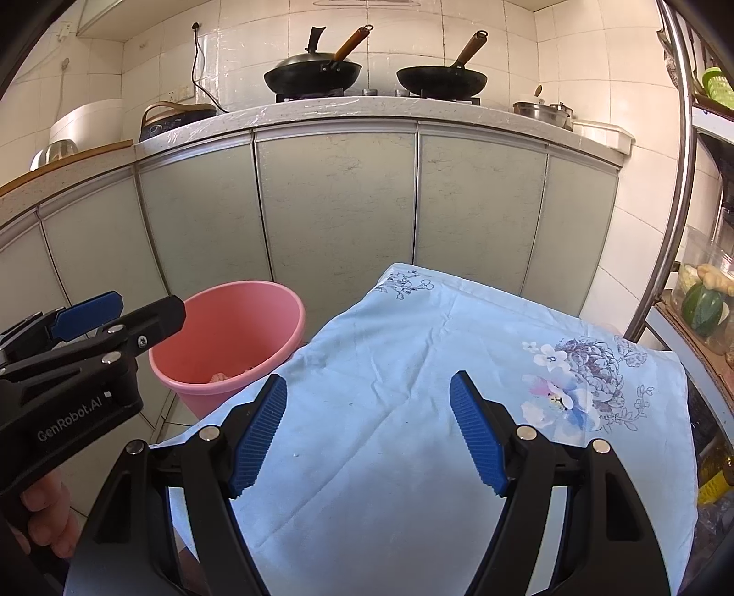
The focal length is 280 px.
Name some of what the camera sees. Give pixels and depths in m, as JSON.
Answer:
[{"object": "pale blue floral cloth", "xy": [413, 390], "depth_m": 0.265}]

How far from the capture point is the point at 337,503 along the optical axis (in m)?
0.172

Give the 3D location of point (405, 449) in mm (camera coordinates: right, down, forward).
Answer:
(31, 123, 212)

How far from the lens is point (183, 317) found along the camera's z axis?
0.120 metres

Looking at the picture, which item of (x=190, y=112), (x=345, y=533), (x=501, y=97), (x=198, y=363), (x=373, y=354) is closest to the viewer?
(x=345, y=533)

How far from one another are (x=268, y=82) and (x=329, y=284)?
2.358 feet

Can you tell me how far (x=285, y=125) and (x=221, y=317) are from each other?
1.504ft

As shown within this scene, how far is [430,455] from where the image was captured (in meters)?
0.205

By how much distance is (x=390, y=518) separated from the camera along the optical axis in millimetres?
161

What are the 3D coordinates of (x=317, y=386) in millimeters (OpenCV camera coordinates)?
(-50, 83, 267)

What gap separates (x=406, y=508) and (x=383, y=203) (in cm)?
65.4

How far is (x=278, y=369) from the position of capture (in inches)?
10.75

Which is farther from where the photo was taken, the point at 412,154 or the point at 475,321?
the point at 412,154

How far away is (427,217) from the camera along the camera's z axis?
2.331 feet

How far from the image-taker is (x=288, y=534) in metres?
0.146

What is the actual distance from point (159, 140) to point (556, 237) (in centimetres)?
121.4

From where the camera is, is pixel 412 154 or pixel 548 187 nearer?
pixel 412 154

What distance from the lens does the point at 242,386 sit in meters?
0.258
